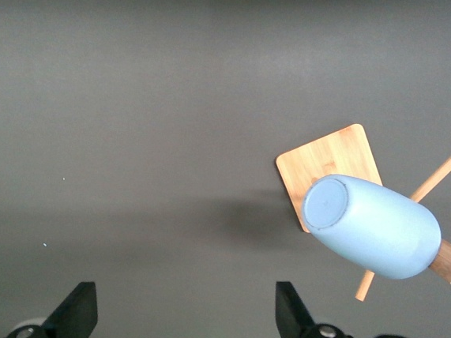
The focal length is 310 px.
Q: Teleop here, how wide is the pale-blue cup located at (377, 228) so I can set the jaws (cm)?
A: 6.6
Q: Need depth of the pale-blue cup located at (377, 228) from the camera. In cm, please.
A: 23.2
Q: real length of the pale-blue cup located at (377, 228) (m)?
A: 0.119
